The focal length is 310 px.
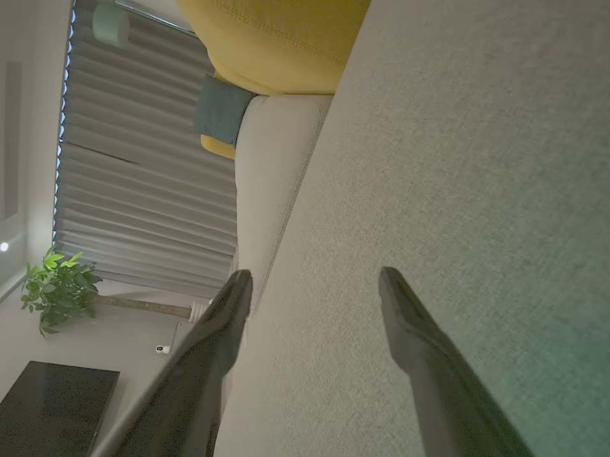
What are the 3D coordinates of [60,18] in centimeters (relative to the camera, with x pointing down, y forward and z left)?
(-194.2, 295.5, 225.5)

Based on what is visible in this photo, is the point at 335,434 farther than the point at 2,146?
No

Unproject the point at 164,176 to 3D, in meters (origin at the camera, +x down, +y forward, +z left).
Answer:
(-0.583, 3.637, 1.591)

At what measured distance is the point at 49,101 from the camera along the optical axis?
3.163m

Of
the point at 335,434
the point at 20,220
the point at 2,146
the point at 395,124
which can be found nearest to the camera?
the point at 335,434

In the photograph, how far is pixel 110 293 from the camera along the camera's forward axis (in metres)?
3.709

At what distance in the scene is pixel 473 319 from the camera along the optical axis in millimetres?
127

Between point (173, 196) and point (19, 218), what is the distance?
1676mm

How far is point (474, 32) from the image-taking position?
6.65 inches

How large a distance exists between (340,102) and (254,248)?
0.472 meters

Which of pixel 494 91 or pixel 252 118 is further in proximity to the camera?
pixel 252 118

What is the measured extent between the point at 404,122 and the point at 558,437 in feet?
0.588

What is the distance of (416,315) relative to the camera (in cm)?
8.1

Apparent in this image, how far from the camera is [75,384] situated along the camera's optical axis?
97.17 inches

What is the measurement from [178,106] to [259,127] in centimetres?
263.3

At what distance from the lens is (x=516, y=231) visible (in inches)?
4.77

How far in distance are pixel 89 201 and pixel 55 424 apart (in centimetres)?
232.3

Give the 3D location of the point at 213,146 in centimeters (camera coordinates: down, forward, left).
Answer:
(-71.6, 282.3, 79.8)

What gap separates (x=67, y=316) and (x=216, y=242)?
5.676 ft

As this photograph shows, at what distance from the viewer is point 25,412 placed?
215.6 centimetres

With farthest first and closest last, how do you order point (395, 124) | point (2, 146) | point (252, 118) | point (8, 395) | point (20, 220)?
1. point (20, 220)
2. point (2, 146)
3. point (8, 395)
4. point (252, 118)
5. point (395, 124)

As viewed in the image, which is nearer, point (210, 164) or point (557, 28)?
point (557, 28)

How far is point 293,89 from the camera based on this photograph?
0.966m
